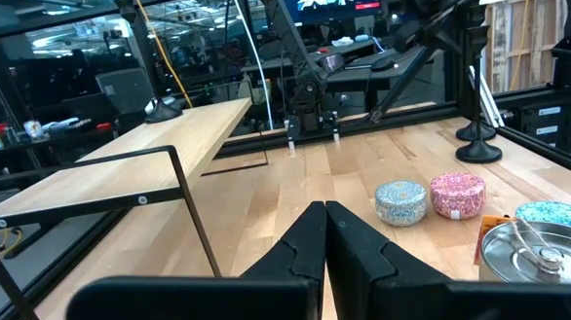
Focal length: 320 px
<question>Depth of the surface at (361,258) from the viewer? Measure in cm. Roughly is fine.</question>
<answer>7</answer>
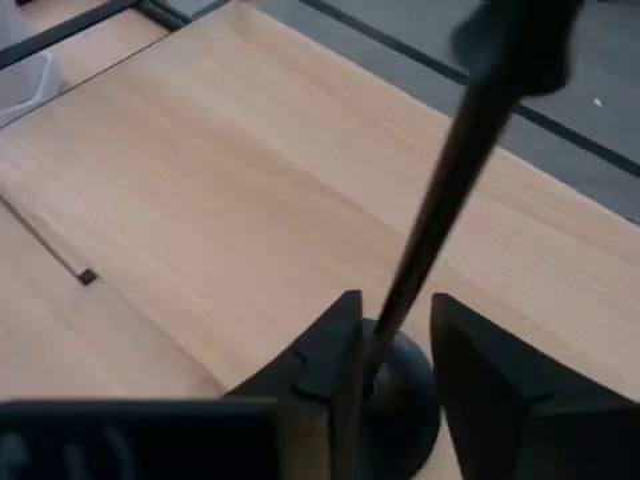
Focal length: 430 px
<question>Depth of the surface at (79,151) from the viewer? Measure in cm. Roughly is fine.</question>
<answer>24</answer>
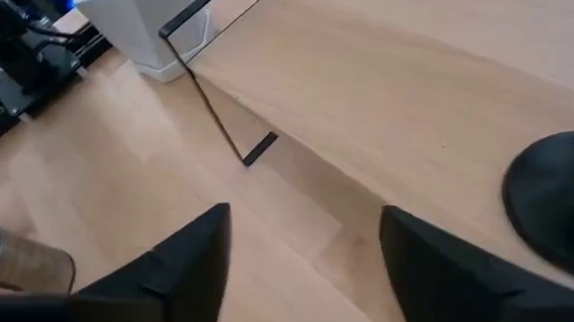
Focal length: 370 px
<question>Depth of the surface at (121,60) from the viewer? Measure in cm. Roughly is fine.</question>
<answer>56</answer>
